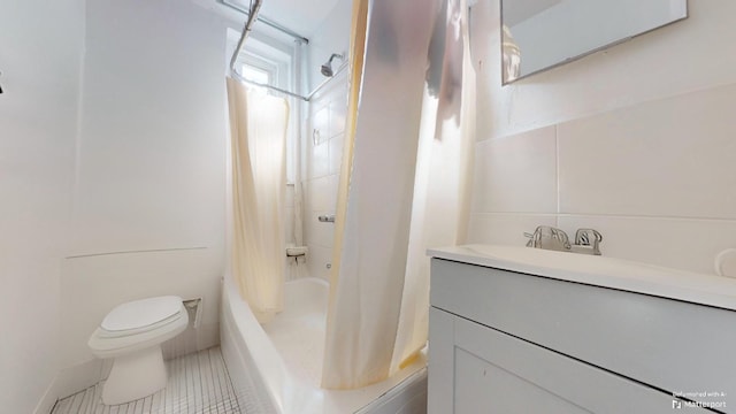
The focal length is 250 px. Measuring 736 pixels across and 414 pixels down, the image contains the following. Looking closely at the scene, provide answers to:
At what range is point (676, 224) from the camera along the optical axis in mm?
586

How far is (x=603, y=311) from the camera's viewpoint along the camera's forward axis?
36 centimetres

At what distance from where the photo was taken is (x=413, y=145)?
72cm

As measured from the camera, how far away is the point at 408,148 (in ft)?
2.33

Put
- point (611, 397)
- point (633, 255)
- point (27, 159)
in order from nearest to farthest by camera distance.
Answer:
1. point (611, 397)
2. point (633, 255)
3. point (27, 159)

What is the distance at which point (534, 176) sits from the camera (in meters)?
0.82

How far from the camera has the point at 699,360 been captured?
299mm

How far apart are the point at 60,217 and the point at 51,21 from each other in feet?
2.99

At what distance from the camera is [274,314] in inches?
63.6

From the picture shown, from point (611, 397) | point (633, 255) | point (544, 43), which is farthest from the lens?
point (544, 43)

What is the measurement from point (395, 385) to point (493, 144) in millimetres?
886

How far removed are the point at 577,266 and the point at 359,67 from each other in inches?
28.5

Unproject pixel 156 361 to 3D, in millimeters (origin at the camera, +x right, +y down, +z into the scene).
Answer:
(-1065, 780, 1248)

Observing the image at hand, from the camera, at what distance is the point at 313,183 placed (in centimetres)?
205

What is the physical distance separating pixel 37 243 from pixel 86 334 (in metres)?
0.59

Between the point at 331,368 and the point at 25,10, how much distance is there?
1.80 m

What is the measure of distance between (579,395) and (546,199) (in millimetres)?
569

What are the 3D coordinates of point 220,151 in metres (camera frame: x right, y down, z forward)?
(-1.05, -0.40, 1.76)

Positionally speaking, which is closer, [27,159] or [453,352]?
[453,352]

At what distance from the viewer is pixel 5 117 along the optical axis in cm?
87

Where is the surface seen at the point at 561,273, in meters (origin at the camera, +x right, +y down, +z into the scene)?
(0.31, 0.11, 0.40)

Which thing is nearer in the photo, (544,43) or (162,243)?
(544,43)

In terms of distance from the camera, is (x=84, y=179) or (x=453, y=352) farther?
(x=84, y=179)
